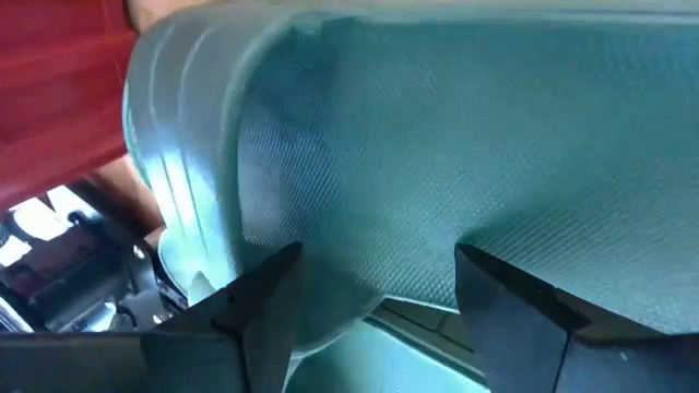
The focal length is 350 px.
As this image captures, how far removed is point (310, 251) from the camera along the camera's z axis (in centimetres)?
13.2

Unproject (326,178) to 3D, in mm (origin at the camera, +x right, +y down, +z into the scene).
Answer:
(-9, -7, 123)

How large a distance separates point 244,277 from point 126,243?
23.5 cm

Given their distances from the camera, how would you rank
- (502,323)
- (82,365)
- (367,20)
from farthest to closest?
(367,20)
(502,323)
(82,365)

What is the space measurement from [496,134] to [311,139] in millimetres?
59

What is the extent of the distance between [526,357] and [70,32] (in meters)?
0.201

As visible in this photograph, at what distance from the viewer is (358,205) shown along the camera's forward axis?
0.398ft

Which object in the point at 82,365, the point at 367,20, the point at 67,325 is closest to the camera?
the point at 82,365

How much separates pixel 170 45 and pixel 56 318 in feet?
0.779

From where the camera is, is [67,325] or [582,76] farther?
[67,325]

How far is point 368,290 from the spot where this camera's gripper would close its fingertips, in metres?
0.024

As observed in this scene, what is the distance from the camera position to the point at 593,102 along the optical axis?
8.6 cm

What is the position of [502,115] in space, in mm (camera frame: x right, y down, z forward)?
(41, -23, 96)

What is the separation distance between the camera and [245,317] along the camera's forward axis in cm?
6.2

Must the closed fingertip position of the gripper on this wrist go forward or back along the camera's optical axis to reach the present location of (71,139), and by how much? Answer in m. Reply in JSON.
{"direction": "forward", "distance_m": 0.064}

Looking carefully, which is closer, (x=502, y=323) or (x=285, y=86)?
(x=502, y=323)

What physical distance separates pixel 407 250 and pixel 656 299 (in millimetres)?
67

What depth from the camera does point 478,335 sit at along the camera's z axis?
89mm

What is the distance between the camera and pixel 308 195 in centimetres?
12.7

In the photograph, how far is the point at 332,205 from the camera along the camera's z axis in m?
0.125

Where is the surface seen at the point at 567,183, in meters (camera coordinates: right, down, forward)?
(0.057, -0.004, 0.094)

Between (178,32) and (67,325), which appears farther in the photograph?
(67,325)

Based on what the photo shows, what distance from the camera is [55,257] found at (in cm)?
24.6

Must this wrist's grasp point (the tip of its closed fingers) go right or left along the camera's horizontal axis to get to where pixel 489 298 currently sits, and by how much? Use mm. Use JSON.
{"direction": "right", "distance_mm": 22}

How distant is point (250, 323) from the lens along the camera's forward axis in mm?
62

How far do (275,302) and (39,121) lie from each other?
0.159m

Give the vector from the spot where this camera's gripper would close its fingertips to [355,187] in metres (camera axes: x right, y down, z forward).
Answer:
(-0.009, -0.023, 0.010)
